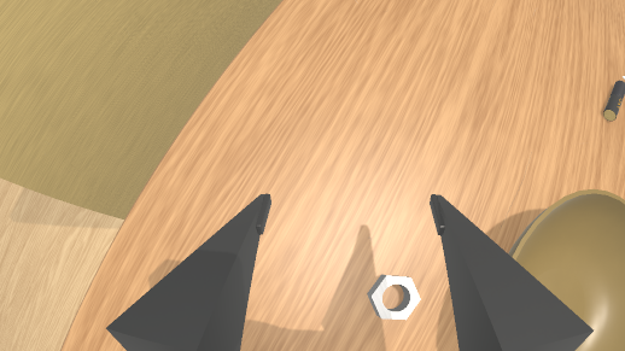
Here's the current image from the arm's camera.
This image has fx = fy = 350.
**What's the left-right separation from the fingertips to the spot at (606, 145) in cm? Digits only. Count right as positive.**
+23.4

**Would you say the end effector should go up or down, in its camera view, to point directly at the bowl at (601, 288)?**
down

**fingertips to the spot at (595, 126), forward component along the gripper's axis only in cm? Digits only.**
12.0

